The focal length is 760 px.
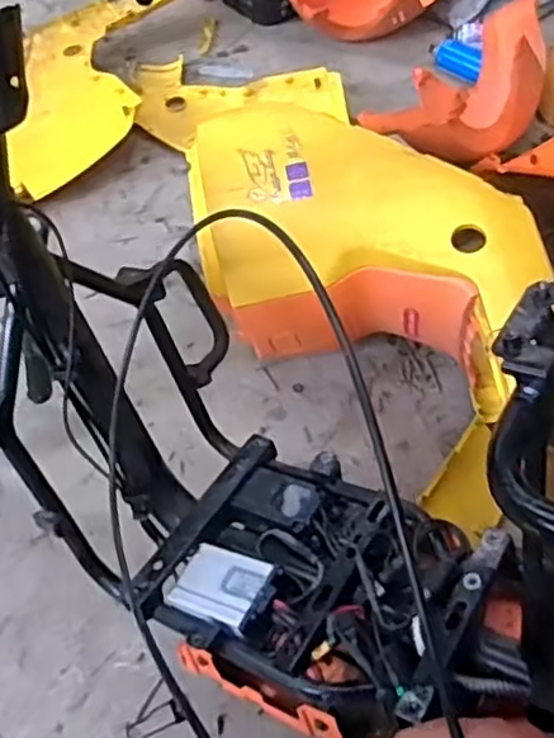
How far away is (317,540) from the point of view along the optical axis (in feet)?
2.601

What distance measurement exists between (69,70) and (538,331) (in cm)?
131.6

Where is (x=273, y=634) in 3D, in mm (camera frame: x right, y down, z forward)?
(-3, 240, 729)

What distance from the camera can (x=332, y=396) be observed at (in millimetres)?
1114

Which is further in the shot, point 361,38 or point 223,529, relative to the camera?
point 361,38

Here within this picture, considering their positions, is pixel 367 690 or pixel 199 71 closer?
pixel 367 690

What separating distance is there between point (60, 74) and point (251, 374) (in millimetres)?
760

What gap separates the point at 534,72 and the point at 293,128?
1.751 ft

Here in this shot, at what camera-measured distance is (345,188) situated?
0.949 m

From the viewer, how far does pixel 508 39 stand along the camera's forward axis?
140.1 centimetres

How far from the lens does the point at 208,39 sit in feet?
5.175

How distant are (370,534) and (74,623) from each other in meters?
0.399

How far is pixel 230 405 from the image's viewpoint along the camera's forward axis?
1123 mm

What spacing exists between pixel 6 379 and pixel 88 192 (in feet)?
2.409

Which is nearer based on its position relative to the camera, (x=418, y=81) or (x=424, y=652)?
(x=424, y=652)

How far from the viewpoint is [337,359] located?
112.5cm

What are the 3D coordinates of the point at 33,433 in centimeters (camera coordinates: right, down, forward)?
(-32.8, 8.2, 105.6)

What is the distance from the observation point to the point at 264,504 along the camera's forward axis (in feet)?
2.728

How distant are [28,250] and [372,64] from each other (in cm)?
115.1

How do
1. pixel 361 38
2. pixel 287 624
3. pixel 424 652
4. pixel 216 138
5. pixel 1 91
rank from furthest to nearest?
pixel 361 38 → pixel 216 138 → pixel 287 624 → pixel 424 652 → pixel 1 91

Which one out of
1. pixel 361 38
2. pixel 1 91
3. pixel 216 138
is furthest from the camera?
pixel 361 38

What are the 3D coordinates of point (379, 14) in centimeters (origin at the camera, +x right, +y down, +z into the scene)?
(22.0, -76.0, 155.5)

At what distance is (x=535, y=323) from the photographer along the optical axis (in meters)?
0.395
